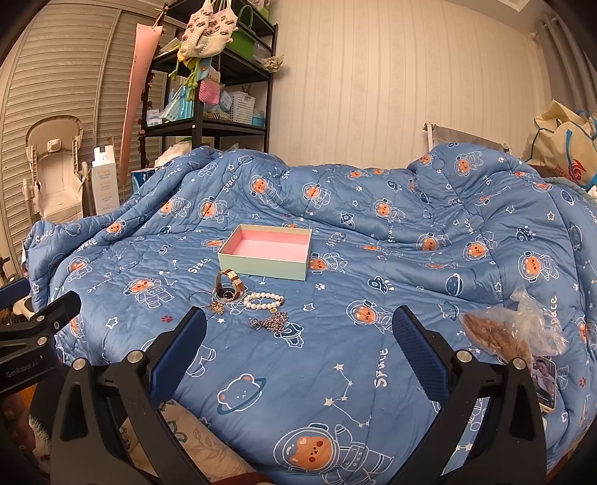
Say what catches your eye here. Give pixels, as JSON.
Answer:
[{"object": "phone", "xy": [545, 381]}, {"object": "metal chain", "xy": [270, 321]}, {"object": "watch", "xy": [228, 285]}, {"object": "pearl bracelet", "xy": [264, 300]}]

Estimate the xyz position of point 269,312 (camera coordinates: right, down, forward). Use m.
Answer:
(-0.051, 0.123, 0.392)

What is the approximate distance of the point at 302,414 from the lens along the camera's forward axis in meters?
0.211

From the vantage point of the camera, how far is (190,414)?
0.183 metres

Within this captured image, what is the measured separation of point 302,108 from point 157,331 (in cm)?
164.2

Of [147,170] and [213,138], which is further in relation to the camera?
[213,138]

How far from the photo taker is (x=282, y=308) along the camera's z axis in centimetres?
40.5

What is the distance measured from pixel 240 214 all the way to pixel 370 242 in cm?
44.3

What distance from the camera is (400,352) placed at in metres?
0.306

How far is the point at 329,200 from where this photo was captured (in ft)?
2.562

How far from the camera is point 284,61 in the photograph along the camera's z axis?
1.362 m

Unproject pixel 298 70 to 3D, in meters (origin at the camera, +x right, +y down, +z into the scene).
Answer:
(0.001, -1.275, 1.365)

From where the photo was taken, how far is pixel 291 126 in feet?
5.092

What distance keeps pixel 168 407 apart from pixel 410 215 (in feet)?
2.729

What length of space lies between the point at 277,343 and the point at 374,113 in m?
1.535

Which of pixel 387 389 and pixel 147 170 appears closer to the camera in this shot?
pixel 387 389

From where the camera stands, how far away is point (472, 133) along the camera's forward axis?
1.110 metres

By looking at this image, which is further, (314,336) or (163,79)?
(163,79)
